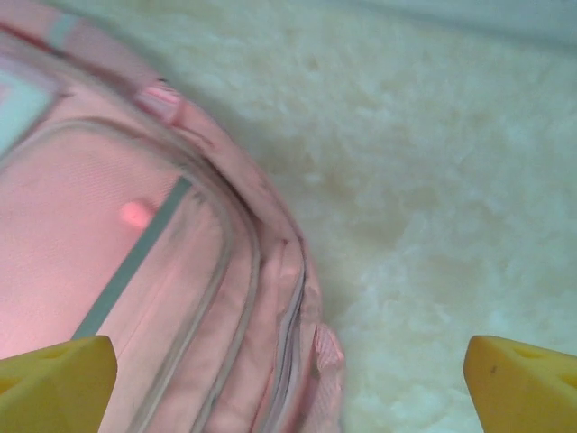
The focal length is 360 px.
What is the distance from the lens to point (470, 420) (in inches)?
10.83

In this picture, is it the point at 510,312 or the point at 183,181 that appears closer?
the point at 183,181

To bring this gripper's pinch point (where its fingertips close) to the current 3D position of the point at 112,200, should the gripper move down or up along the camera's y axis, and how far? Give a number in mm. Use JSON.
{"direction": "up", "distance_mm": 47}

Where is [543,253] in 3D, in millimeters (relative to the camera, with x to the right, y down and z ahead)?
(242, 31, 334)

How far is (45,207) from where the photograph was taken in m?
0.209

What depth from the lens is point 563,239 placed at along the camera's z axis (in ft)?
1.122

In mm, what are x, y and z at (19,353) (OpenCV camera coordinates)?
(-139, 69, 182)

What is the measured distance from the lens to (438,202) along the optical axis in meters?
0.336

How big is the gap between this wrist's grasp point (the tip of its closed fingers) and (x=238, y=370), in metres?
0.139

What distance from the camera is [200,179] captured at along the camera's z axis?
9.30 inches

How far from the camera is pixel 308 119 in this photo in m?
0.347

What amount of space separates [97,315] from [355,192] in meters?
0.227

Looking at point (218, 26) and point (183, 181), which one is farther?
point (218, 26)

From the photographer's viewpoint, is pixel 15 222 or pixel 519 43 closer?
pixel 15 222

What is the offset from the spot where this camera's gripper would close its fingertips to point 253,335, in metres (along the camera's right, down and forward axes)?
(-0.023, 0.037, 0.130)

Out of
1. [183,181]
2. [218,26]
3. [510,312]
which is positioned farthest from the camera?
[218,26]

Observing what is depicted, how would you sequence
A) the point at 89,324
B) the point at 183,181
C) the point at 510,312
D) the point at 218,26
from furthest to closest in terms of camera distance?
the point at 218,26 → the point at 510,312 → the point at 183,181 → the point at 89,324

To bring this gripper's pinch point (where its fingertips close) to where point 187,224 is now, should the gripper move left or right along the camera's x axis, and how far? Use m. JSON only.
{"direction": "left", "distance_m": 0.063}

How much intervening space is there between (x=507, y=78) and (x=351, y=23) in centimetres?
19.1

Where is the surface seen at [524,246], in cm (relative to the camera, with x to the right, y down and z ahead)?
(22.3, 2.5, 33.3)

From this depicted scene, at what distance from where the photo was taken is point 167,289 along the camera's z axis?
208mm

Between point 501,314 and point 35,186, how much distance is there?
1.206ft

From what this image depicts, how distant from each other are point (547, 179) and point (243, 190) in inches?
12.68

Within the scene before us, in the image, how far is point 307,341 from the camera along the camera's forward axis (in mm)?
225

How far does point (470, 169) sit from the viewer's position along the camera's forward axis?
35.4cm

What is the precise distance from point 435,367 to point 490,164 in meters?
0.211

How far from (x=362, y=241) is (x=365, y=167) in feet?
0.242
